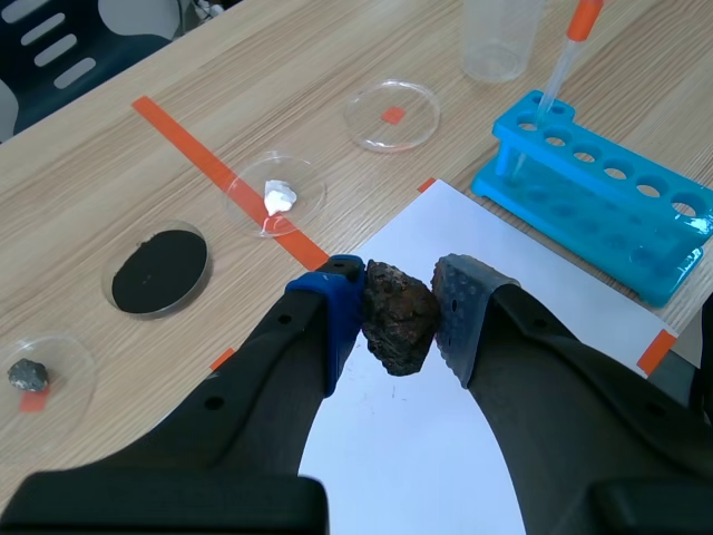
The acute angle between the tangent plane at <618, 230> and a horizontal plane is 3 deg.
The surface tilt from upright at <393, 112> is 89 deg.
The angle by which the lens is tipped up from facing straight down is 31 deg.
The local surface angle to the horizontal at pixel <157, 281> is 2 deg.
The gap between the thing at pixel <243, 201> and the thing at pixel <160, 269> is 0.028 meters.
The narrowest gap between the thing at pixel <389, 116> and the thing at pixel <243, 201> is 0.048 meters.
